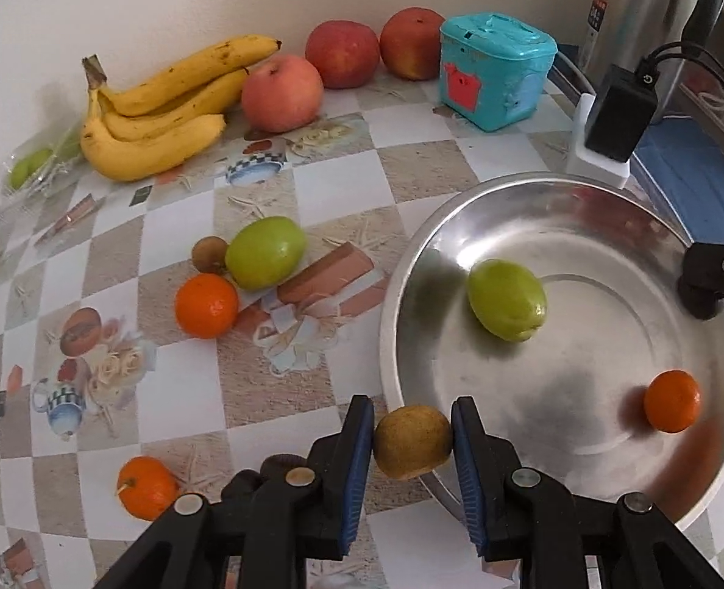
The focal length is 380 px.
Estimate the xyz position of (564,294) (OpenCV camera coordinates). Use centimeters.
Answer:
(12.5, 0.0, 20.9)

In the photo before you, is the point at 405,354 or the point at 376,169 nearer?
the point at 405,354

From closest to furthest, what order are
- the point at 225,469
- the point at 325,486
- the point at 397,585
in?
the point at 325,486 → the point at 397,585 → the point at 225,469

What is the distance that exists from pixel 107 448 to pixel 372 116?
1.084 ft

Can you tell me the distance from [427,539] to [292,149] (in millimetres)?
289

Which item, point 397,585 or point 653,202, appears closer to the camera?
point 397,585

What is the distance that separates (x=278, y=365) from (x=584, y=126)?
291 millimetres

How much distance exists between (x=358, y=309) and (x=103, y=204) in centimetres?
28.0

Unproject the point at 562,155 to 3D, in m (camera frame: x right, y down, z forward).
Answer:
(0.166, -0.120, 0.269)

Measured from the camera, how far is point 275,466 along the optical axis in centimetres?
16.2

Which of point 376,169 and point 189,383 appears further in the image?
point 376,169

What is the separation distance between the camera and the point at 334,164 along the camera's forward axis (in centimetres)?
27.5

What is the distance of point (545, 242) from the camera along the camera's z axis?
0.224 m

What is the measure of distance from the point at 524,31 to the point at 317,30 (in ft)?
0.637

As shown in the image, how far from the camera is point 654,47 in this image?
22.7 cm

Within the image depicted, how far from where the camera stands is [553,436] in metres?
0.171

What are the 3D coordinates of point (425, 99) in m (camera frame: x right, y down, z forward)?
(0.055, -0.184, 0.313)

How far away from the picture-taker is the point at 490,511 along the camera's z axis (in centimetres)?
6.4

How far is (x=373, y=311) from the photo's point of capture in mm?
217

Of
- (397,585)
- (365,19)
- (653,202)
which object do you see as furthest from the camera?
(365,19)

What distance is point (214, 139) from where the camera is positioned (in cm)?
29.1

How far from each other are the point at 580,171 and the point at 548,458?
0.682ft

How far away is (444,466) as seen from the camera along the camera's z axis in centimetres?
14.9
